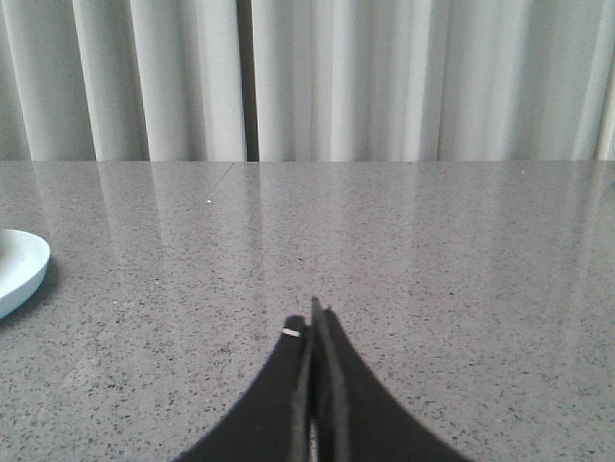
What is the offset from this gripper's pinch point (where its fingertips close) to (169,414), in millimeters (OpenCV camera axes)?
(-70, 65, 122)

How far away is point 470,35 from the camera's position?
68.1 cm

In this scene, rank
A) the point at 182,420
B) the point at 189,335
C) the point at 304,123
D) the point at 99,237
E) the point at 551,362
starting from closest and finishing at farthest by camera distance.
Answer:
1. the point at 182,420
2. the point at 551,362
3. the point at 189,335
4. the point at 99,237
5. the point at 304,123

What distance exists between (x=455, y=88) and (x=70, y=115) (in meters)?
0.601

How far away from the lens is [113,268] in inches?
15.55

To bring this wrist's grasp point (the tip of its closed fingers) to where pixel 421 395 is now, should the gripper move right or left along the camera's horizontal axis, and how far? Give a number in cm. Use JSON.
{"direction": "right", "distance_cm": 5.8}

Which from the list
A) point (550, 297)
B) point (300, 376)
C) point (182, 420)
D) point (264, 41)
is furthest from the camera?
point (264, 41)

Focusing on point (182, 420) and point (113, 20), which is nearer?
point (182, 420)

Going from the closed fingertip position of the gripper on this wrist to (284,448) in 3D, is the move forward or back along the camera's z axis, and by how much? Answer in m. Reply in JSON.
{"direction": "back", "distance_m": 0.053}

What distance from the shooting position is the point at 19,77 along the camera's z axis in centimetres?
71.8

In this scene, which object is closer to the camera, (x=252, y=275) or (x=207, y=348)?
(x=207, y=348)

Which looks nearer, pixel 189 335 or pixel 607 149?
pixel 189 335

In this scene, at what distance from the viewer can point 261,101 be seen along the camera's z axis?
2.371 feet

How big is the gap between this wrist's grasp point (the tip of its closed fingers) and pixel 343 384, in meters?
0.036

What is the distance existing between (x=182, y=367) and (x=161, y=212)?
0.928 feet

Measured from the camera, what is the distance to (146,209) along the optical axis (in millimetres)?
536

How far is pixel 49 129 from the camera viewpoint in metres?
0.758

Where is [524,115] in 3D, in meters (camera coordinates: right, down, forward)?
(0.329, -0.155, 0.715)

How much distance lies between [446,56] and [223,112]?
0.343 m

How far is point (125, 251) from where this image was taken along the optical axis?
1.400 feet

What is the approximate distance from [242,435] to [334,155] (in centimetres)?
68.3

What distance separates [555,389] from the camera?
0.252 meters

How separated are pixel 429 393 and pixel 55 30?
2.429 feet

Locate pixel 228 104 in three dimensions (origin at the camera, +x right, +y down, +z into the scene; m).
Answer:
(-0.118, -0.178, 0.732)

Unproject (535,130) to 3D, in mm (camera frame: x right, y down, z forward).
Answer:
(355, -137, 731)

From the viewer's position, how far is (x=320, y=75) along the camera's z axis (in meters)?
0.705

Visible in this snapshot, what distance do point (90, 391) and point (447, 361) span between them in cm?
19.8
